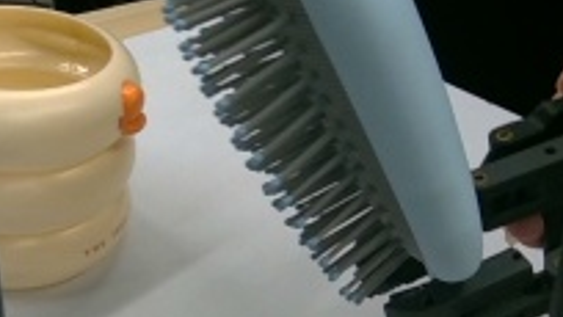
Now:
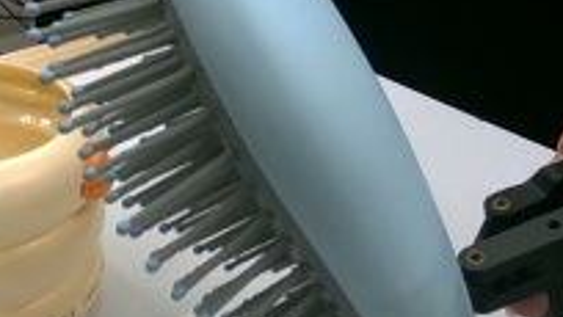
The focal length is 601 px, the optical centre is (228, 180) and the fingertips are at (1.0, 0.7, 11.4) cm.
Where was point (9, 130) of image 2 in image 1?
[50, 74]
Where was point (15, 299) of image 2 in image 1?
[52, 223]
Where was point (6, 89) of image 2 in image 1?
[49, 39]
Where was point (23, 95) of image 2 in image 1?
[64, 44]
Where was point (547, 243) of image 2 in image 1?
[544, 166]
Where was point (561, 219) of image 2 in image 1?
[556, 146]
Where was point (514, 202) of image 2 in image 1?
[516, 133]
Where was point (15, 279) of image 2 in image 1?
[53, 205]
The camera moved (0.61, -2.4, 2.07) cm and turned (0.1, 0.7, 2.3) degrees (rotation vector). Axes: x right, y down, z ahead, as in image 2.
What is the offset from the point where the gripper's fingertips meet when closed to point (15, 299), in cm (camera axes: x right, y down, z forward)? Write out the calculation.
In image 1: (52, 223)
Lens distortion: small
Corrected for the turn = (52, 223) rotated by (-0.1, -0.7, -2.3) degrees = (46, 231)
Disparity in y = 231 − 299 = -68 px
Pixels from centre = 231 − 180 = 51 px
Depth = (focal length × move down − pixels from centre × move ahead) / disparity = (601 × (-2.4) − 51 × 2.07) / (-68) = (-1442.4 − 105.57) / (-68) = -1547.97 / (-68) = 22.8 cm
Right of the camera = (x − centre x) × depth / focal length = (15 − 228) × 22.8 / 601 = -8.1 cm
Down from the camera = (y − centre y) × depth / focal length = (299 − 180) × 22.8 / 601 = 4.5 cm
From the fingertips = (right, down, depth) − fingertips = (-8.1, 4.5, 22.8) − (1.0, 0.7, 11.4) = (-9.1, 3.8, 11.4) cm
If I closed now, would that point be between the fingertips? no
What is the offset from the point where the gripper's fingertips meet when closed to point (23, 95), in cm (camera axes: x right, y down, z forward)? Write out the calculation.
In image 1: (64, 44)
Lens distortion: small
Corrected for the turn = (64, 44) rotated by (-0.1, -0.7, -2.3) degrees = (51, 51)
Disparity in y = 51 − 95 = -44 px
Pixels from centre = 51 − 180 = -129 px
Depth = (focal length × move down − pixels from centre × move ahead) / disparity = (601 × (-2.4) − (-129) × 2.07) / (-44) = (-1442.4 − (-267.03)) / (-44) = -1175.37 / (-44) = 26.7 cm
Right of the camera = (x − centre x) × depth / focal length = (23 − 228) × 26.7 / 601 = -9.1 cm
Down from the camera = (y − centre y) × depth / focal length = (95 − 180) × 26.7 / 601 = -3.8 cm
From the fingertips = (right, down, depth) − fingertips = (-9.1, -3.8, 26.7) − (1.0, 0.7, 11.4) = (-10.1, -4.5, 15.3) cm
If I closed now, would that point be between the fingertips? no
